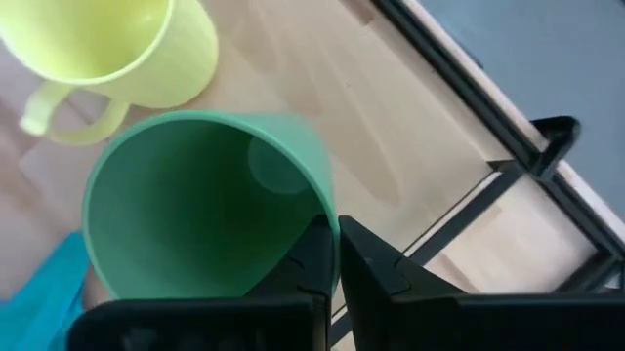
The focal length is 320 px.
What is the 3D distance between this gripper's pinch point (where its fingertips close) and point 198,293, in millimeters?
65

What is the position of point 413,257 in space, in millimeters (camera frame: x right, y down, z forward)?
(65, 52, 200)

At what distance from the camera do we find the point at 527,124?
1.205ft

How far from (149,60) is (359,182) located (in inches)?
6.06

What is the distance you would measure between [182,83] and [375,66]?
13.5 cm

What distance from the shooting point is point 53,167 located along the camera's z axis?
15.21 inches

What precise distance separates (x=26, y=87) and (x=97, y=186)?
1.342 feet

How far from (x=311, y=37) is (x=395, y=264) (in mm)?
205

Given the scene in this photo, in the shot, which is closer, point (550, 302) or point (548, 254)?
point (550, 302)

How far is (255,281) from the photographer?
14.1 centimetres

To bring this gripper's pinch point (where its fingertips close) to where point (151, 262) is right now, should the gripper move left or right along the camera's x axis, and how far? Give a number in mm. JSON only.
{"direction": "left", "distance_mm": 73}

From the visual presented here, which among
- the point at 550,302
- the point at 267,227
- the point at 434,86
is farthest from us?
the point at 434,86

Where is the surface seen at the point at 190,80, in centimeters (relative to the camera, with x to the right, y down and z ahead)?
(-7.8, -6.2, 20.5)

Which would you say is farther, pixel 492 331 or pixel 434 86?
pixel 434 86

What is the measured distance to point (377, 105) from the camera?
23.4 centimetres

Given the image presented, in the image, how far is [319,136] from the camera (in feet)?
0.775

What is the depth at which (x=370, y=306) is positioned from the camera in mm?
74

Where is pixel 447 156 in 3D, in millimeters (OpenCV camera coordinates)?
(101, -15, 235)

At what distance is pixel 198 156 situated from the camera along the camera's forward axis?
0.155 meters

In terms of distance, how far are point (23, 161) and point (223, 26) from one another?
336mm

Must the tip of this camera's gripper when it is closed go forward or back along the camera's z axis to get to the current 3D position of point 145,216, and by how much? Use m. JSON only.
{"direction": "forward", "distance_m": 0.019}

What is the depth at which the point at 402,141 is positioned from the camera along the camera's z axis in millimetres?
235

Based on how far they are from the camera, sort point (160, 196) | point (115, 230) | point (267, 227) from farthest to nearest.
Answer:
point (267, 227), point (160, 196), point (115, 230)

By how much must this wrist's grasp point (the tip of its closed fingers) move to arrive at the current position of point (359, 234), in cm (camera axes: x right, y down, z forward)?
(0.3, -0.2, -1.9)

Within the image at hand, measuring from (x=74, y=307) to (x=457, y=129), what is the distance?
44.0cm

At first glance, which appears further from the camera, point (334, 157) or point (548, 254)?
point (548, 254)

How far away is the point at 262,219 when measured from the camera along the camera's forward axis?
0.184 metres
